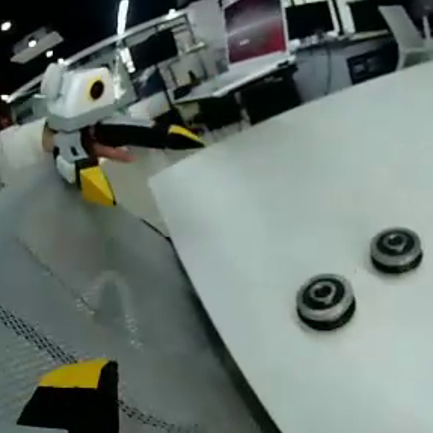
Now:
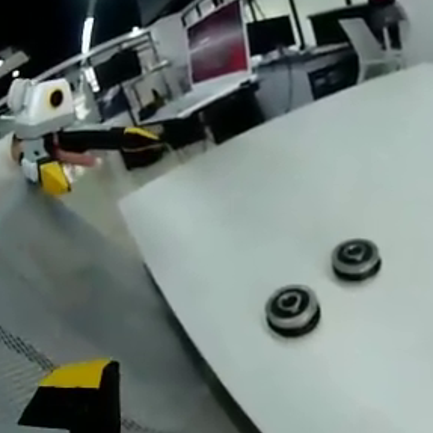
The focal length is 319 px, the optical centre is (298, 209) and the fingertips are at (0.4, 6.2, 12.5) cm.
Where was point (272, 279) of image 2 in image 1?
[305, 268]
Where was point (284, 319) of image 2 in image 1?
[316, 310]
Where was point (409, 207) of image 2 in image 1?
out of view
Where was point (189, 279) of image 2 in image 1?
[218, 264]
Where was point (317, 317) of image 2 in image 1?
[351, 310]
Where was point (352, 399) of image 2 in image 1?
[381, 399]
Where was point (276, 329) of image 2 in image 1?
[307, 321]
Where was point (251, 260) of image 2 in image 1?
[285, 246]
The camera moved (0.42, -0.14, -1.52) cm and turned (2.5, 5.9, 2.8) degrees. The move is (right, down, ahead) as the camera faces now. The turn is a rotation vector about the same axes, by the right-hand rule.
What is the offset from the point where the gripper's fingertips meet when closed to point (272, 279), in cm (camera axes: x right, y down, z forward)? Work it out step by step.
Same point in image 1: (305, 268)
Lens distortion: small
Without the rotation = (305, 268) rotated by (-2.5, -5.9, -2.8) degrees = (275, 283)
Parallax in y = 283 − 279 = 4 px, too small to triangulate
Depth ≈ 29.3 cm
Right of the camera = (x − centre x) × depth / focal length = (272 − 298) × 29.3 / 319 = -2.4 cm
Down from the camera = (y − centre y) × depth / focal length = (279 − 209) × 29.3 / 319 = 6.4 cm
From the fingertips = (right, down, depth) − fingertips = (-2.4, 6.4, 29.3) − (0.4, 6.2, 12.5) = (-2.8, 0.2, 16.8) cm
Between the fingers? no
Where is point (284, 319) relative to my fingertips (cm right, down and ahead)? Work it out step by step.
Same point in image 1: (316, 310)
Lens distortion: small
Without the rotation = (316, 310) rotated by (-2.5, -5.9, -2.8) degrees = (288, 325)
Parallax in y = 325 − 319 = 6 px, too small to triangulate
Depth ≈ 22.7 cm
Right of the camera ≈ -1.0 cm
Down from the camera ≈ 8.1 cm
From the fingertips = (right, down, depth) − fingertips = (-1.0, 8.1, 22.7) − (0.4, 6.2, 12.5) = (-1.4, 1.9, 10.2) cm
Between the fingers? no
